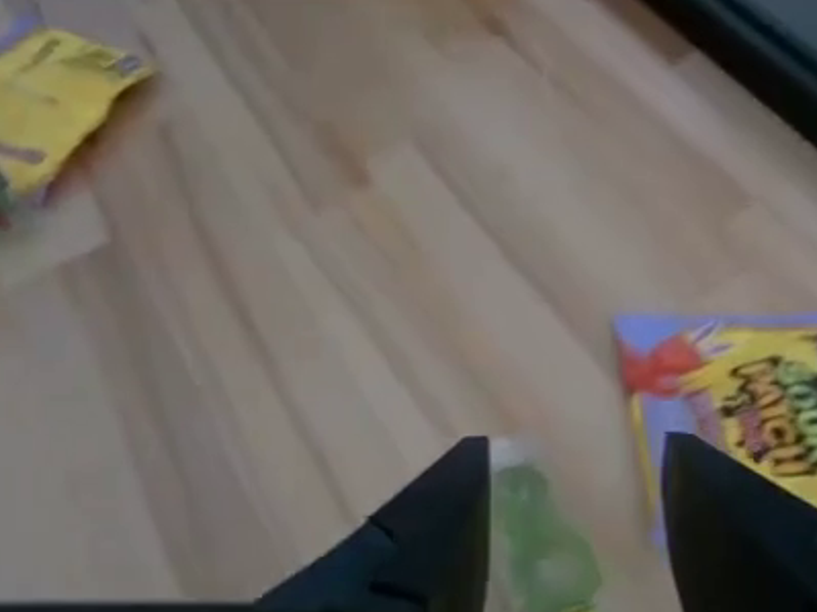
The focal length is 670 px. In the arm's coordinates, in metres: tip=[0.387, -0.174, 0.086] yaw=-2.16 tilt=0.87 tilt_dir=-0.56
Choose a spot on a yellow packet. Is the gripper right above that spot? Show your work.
Yellow packet: pixel (29, 107)
Going straight down, the gripper lands at: (547, 569)
Gap right in the picture ≈ -0.206 m
Gap up in the picture ≈ 0.179 m
Picture right, in the arm's axes = (cos(yaw), sin(yaw)) = (cos(-2.16), sin(-2.16)) = (-0.556, -0.831)
Picture up, in the arm's axes = (-sin(yaw), cos(yaw)) = (0.831, -0.556)
Move = gap right × picture right + gap up × picture up = -0.206 × (-0.556, -0.831) + 0.179 × (0.831, -0.556) = (0.263, 0.072) m
Goal = tip + move = (0.387, -0.174) + (0.263, 0.072) = (0.650, -0.102) m
Distance to move = √(0.263² + 0.072²) = 0.273 m
Lined up (within 0.02 m)? 0.273 ≥ 0.02, so no
